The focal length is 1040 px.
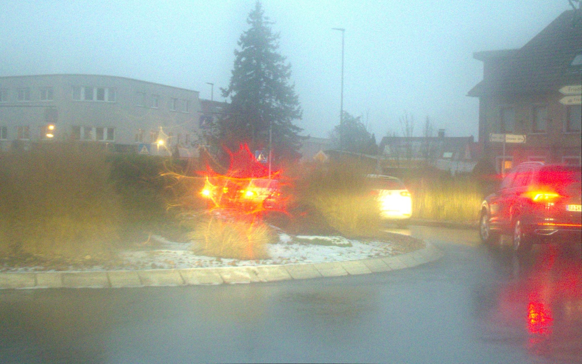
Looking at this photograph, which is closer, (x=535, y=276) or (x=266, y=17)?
(x=535, y=276)

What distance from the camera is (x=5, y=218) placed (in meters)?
12.3

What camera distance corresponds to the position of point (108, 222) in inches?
496

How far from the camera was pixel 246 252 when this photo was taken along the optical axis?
523 inches

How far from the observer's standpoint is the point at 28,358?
12.3 metres

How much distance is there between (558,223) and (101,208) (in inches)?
330

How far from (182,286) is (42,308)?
1873 mm

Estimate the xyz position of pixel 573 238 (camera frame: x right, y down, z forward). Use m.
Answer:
(4.76, 1.00, 17.38)

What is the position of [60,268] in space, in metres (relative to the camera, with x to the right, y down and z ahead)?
(-2.62, 1.03, 11.93)

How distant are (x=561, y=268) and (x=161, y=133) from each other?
47915mm

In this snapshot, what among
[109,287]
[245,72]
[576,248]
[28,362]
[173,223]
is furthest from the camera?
[245,72]

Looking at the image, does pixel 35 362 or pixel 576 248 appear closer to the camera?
pixel 35 362

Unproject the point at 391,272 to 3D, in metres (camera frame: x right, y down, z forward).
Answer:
(1.38, 1.27, 14.07)

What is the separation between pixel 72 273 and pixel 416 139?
3845cm

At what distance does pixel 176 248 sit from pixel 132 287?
6.59 feet

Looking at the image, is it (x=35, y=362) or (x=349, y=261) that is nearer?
(x=35, y=362)

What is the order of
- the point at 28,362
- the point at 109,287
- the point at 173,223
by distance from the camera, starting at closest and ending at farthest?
the point at 109,287, the point at 28,362, the point at 173,223

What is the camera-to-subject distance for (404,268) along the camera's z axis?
14.5 m

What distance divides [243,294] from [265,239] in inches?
49.1

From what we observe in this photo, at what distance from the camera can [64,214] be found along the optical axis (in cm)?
1239

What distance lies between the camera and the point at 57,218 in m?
12.4

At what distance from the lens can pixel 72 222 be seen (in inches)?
488

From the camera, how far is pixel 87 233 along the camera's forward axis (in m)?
12.5
